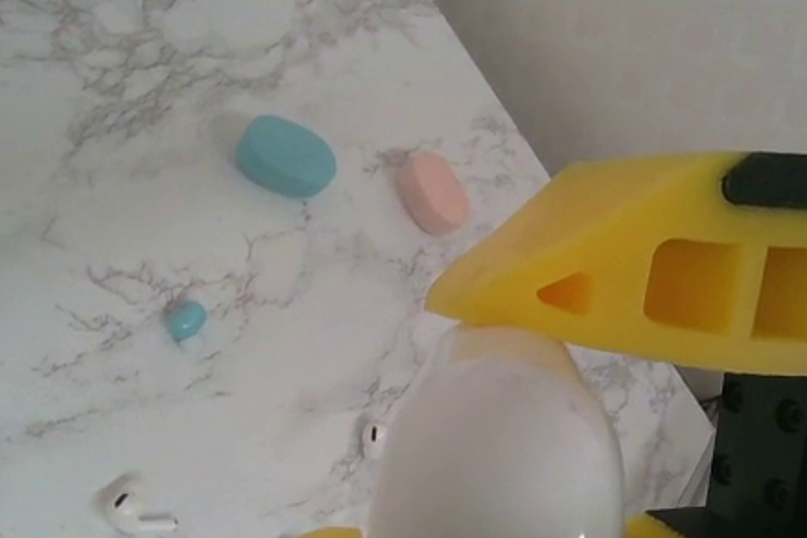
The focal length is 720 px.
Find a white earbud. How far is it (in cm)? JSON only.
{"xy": [122, 502], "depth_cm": 32.5}
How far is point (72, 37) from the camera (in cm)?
39.5
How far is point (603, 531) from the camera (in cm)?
6.2
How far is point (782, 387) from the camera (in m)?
0.137
